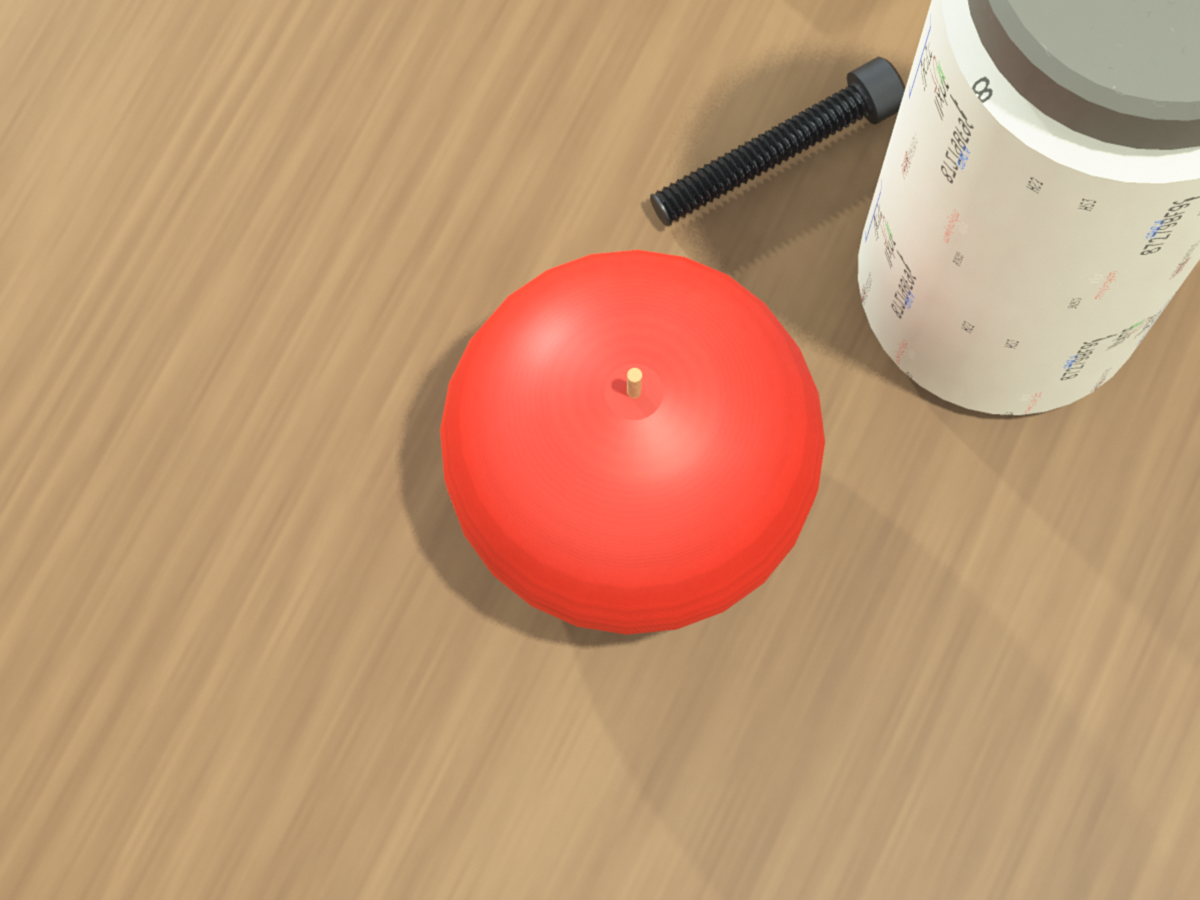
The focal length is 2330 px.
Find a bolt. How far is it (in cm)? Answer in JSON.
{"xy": [790, 137], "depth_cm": 48.7}
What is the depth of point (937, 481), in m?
0.476
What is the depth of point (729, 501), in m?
0.414
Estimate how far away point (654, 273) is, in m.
0.426
